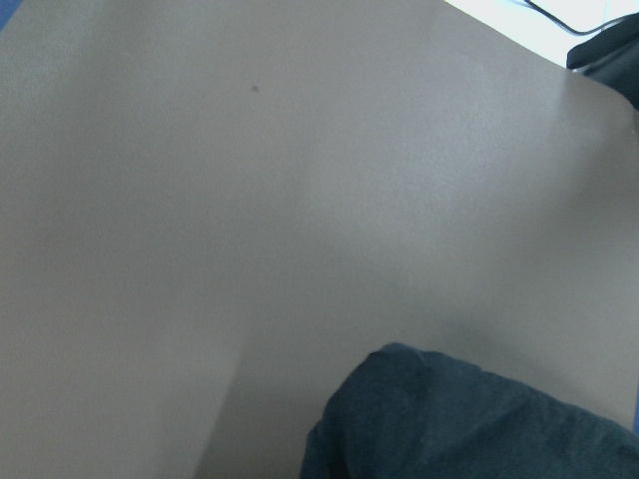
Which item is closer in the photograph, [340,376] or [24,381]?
[24,381]

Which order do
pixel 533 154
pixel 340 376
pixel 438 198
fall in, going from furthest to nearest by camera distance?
pixel 533 154
pixel 438 198
pixel 340 376

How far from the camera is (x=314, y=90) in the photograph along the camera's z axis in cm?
25.8

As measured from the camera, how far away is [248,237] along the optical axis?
23.1 centimetres

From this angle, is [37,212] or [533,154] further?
[533,154]

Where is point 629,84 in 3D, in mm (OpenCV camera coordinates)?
(219, -112, 327)

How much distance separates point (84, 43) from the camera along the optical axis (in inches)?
8.97

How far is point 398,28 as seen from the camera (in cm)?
28.2

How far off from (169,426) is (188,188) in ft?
0.361

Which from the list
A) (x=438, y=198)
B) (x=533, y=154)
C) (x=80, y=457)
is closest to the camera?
(x=80, y=457)

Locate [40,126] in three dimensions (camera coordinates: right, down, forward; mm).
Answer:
(-130, -54, 215)

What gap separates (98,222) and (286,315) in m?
0.097

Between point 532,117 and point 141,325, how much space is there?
0.262m

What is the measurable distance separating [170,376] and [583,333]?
232 millimetres

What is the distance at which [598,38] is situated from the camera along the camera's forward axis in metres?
0.343

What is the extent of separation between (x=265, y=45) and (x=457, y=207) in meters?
0.141

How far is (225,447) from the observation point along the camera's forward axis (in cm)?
20.7

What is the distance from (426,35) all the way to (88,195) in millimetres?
216

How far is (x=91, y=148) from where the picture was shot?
0.219 m

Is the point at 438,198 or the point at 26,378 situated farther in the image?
the point at 438,198

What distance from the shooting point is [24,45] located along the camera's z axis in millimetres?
220

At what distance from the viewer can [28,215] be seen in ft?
0.674

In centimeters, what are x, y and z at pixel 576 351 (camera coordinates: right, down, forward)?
(14.9, 6.4, 26.9)
